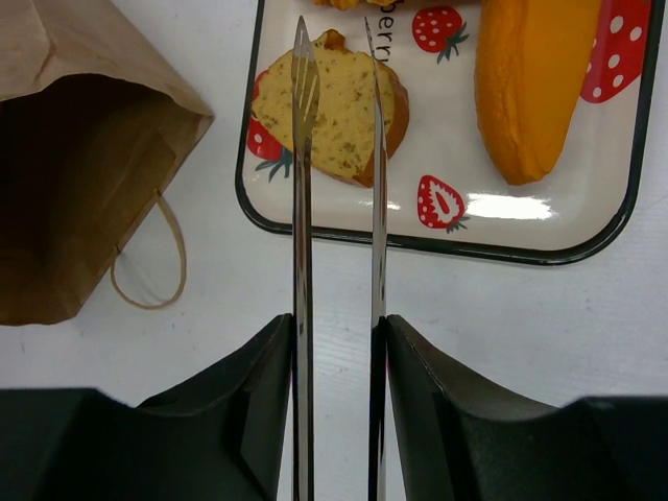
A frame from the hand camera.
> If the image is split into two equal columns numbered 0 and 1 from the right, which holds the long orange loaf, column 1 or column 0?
column 0
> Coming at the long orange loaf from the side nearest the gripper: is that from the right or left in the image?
left
